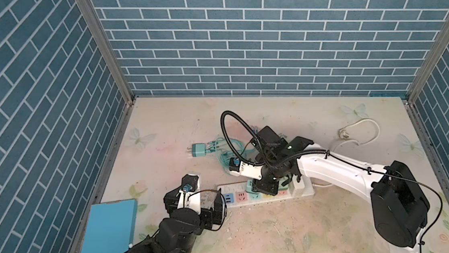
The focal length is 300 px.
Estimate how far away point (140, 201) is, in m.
0.941
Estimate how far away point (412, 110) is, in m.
1.268
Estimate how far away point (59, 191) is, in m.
0.835
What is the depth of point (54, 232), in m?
0.816
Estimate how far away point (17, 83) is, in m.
0.692
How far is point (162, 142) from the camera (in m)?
1.091
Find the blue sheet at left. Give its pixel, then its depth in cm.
(109, 231), 85.0 cm
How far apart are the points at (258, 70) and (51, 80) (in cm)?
68.1
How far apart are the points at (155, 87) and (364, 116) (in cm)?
86.7
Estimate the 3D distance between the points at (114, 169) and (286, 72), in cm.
72.7
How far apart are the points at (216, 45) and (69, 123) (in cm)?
53.7
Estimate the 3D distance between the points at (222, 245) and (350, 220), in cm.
39.2
